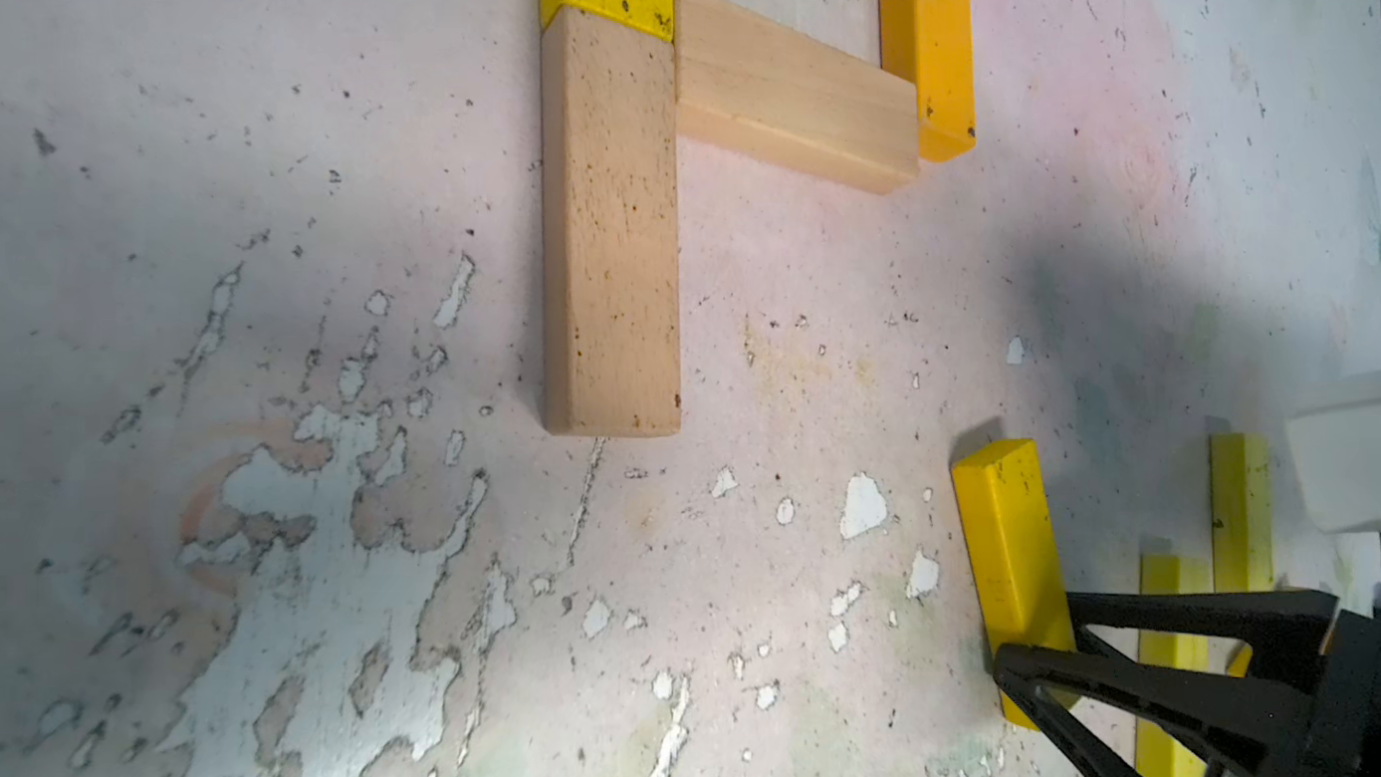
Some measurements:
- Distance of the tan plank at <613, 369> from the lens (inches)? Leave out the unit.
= 6
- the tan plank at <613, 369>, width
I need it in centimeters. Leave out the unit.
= 3
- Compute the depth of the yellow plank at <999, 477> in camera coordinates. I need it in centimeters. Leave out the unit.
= 22
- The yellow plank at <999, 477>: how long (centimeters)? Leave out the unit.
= 6
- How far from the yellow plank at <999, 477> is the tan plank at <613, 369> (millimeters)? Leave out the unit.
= 144
